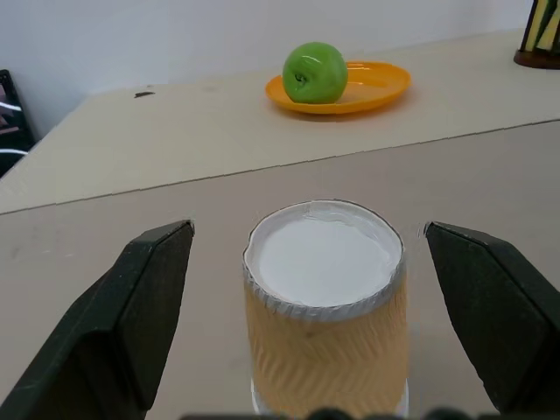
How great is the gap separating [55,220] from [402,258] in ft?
1.078

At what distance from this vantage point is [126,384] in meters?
0.064

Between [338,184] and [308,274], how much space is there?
213 mm

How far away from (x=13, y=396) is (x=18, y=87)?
80.7cm

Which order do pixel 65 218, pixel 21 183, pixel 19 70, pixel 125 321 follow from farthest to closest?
pixel 19 70, pixel 21 183, pixel 65 218, pixel 125 321

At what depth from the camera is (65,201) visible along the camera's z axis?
0.347 m

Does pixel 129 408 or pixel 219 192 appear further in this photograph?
pixel 219 192

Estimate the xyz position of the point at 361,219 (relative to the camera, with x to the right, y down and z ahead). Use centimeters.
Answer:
(2.6, 0.3, 11.2)

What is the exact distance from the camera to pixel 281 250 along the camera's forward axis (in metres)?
0.112

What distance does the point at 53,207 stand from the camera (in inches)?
13.28

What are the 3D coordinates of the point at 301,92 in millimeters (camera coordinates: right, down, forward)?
(23, -142, 423)

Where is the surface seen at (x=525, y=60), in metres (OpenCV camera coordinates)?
(0.363, -0.222, 0.517)

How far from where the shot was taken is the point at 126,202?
32.9cm

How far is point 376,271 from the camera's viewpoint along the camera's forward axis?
97 mm

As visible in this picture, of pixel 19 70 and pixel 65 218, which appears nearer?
pixel 65 218

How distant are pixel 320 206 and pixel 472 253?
5.2 cm

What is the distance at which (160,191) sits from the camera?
1.108ft

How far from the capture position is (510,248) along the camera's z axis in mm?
77

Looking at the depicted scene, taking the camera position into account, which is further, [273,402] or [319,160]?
[319,160]

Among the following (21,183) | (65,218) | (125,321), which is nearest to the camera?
(125,321)

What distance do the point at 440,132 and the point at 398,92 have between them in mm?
93

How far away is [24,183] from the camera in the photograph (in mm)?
396

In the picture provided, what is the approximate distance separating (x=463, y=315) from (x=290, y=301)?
0.145 feet
